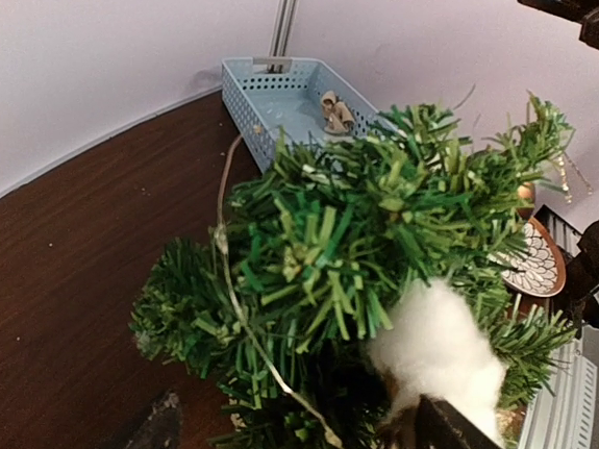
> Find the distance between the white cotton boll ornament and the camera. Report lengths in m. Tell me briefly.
I'd say 0.085 metres.
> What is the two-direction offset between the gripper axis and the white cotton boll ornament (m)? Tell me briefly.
Roughly 0.036 metres to the right and 0.022 metres up.
